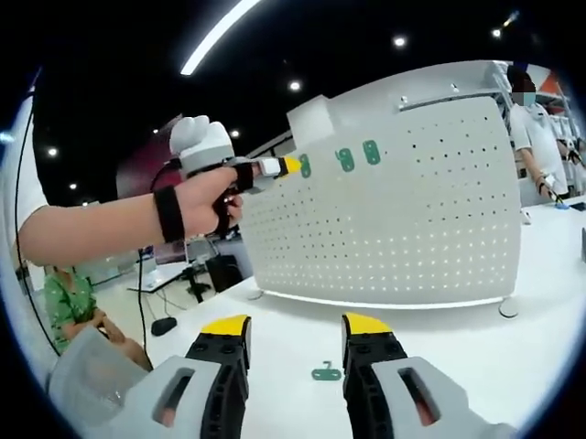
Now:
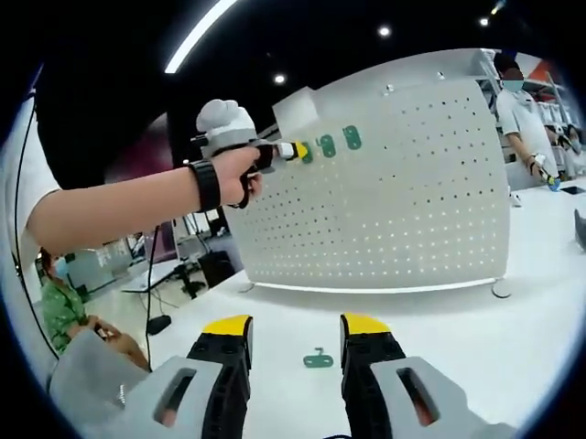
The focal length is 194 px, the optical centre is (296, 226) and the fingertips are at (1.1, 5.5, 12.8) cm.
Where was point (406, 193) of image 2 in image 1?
[420, 210]
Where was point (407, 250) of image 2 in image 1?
[420, 266]
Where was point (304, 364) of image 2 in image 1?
[312, 377]
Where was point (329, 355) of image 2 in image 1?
[338, 369]
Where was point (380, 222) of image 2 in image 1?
[394, 238]
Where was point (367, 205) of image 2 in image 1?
[379, 220]
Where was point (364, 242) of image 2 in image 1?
[378, 258]
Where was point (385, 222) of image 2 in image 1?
[400, 238]
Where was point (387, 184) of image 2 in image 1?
[402, 200]
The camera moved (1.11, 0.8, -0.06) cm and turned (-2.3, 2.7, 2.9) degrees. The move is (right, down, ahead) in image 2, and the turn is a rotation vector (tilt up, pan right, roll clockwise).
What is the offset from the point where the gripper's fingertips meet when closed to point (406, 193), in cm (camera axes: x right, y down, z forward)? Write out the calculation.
Same point in image 1: (420, 210)
Lens distortion: too large to triangulate
Depth by eye: about 28.6 cm
Right of the camera: about 18.7 cm
Down from the camera: about -5.6 cm
Offset = (right, down, depth) - fingertips = (18.7, -5.6, 28.6) - (1.1, 5.5, 12.8) = (17.6, -11.1, 15.8) cm
Between the fingers? no
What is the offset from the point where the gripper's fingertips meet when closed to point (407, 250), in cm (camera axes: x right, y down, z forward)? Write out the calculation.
Same point in image 1: (420, 266)
Lens distortion: too large to triangulate
Depth by eye: about 31.3 cm
Right of the camera: about 20.6 cm
Down from the camera: about 4.4 cm
Offset = (right, down, depth) - fingertips = (20.6, 4.4, 31.3) - (1.1, 5.5, 12.8) = (19.5, -1.1, 18.5) cm
Between the fingers? no
